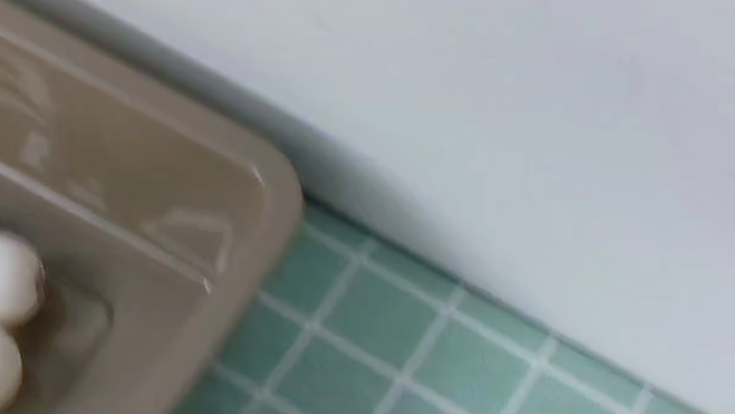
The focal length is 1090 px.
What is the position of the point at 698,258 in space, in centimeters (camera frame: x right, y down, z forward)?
(10.7, 1.7, 35.4)

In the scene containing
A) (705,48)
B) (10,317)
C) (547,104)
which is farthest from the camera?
(10,317)

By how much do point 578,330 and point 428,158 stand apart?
0.108 m

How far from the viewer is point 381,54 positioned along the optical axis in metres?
0.367

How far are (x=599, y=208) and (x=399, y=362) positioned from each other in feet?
0.476

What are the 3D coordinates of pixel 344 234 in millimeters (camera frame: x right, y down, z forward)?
(-11, 13, 504)

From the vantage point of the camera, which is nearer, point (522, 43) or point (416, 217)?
point (522, 43)

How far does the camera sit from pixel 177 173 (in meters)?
0.450

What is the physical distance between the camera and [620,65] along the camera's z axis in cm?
29.9

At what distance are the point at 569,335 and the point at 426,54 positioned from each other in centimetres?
17.0

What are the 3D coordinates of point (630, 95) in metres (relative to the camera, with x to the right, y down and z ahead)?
(0.073, -0.031, 0.306)

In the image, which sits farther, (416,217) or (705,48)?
(416,217)

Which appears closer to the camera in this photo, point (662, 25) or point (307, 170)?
point (662, 25)

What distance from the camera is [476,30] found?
1.061 ft

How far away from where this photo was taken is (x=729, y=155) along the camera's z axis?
11.94 inches

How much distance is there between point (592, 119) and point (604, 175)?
0.027 m

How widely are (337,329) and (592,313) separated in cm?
11.5

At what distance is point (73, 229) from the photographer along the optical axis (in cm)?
49.5

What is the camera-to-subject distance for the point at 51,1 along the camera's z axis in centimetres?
48.1

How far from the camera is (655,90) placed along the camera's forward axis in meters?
0.299

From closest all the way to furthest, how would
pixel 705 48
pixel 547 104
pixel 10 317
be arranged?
pixel 705 48
pixel 547 104
pixel 10 317

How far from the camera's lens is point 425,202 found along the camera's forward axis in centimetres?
44.3

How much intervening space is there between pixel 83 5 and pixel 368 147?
139 mm
